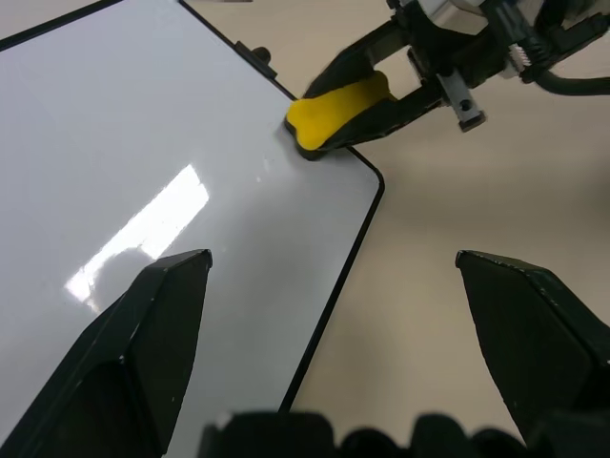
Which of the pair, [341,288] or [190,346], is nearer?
[190,346]

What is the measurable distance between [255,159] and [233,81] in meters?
0.06

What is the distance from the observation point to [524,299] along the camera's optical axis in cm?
7.4

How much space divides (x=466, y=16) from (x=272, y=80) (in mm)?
120

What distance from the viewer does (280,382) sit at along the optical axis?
15.4 centimetres

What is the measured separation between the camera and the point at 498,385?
8.3cm

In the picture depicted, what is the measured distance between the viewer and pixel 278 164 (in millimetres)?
212

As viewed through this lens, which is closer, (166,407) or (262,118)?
(166,407)

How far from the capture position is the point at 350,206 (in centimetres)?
22.5

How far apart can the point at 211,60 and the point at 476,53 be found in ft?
0.48

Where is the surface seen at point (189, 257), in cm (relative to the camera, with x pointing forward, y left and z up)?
(9.0, 2.8, -0.6)

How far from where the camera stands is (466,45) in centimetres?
16.8

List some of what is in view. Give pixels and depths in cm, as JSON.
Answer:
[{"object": "eraser", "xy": [338, 113], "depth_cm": 21.5}]

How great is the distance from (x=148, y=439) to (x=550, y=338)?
74mm

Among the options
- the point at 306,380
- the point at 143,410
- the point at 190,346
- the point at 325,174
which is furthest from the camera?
the point at 325,174

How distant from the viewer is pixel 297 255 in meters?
0.19

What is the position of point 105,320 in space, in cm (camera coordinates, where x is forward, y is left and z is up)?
(6.4, 3.4, -1.5)

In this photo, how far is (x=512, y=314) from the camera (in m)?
0.08
